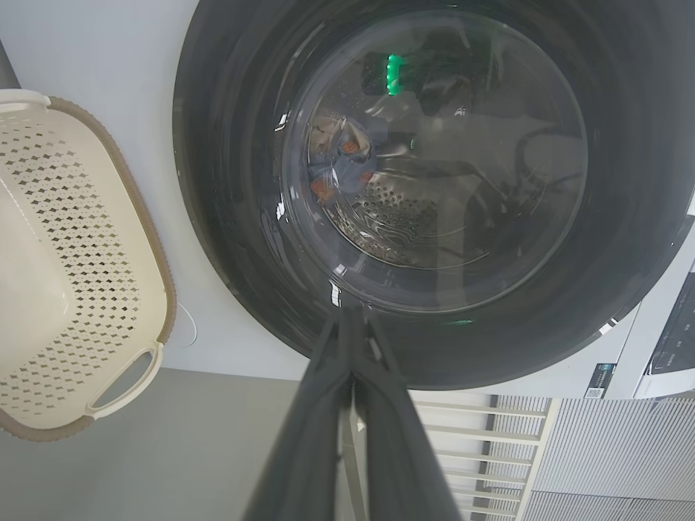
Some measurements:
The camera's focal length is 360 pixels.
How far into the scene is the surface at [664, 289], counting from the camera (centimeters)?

33.0

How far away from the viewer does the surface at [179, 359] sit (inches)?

22.1

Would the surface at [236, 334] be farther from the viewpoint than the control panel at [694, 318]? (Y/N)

Y

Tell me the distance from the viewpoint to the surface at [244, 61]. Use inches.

11.7

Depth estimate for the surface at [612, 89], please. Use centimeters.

26.3

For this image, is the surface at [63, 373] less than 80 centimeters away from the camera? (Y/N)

Y

